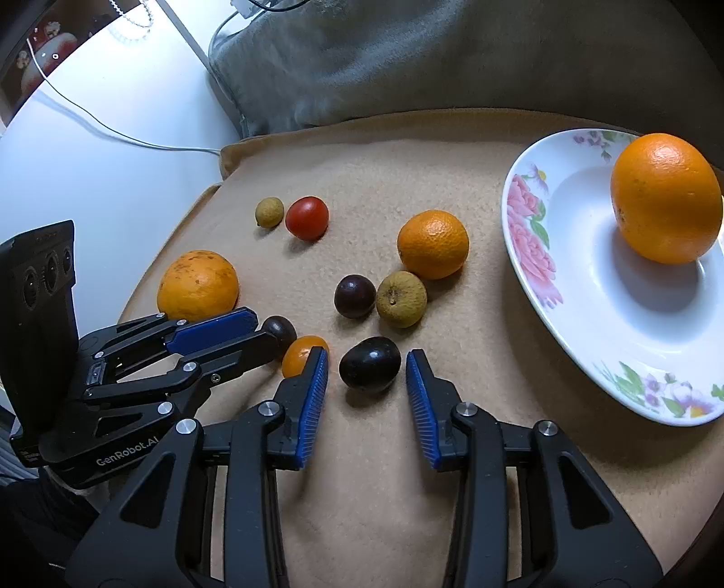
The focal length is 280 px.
**The mandarin at (433,243) to the tomato at (307,218), how far?**
103 mm

**From where the camera is, is the tomato at (307,218) the more distant one compared to the mandarin at (433,243)? Write 1 for yes and 0 for no.**
1

**From the camera, how far is point (269,137)?**
335 mm

**Along the viewing direction, how far away is point (511,155)?**
165 mm

**camera to the brownish fruit at (401,299) distance pls**
125 mm

**Which one is deeper in the image, point (344,325) or point (416,99)?**
point (416,99)

**what depth is point (445,133) at**
207 mm

**Checking: how far is point (265,71) from my camera right now?**
262 mm

